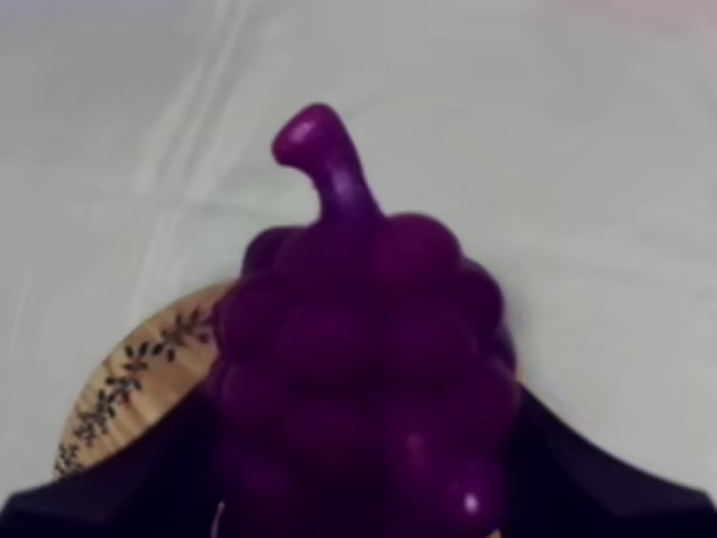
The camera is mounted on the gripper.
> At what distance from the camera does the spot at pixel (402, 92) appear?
It's roughly 35.3 centimetres from the lens.
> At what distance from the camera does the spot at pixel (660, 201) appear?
It's roughly 31.3 centimetres from the lens.
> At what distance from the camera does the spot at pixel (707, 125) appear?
It's roughly 32.4 centimetres from the lens.
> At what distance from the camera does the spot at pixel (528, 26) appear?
It's roughly 35.8 centimetres from the lens.
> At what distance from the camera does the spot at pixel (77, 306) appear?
It's roughly 34.0 centimetres from the lens.
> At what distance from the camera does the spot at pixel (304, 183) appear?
It's roughly 34.3 centimetres from the lens.
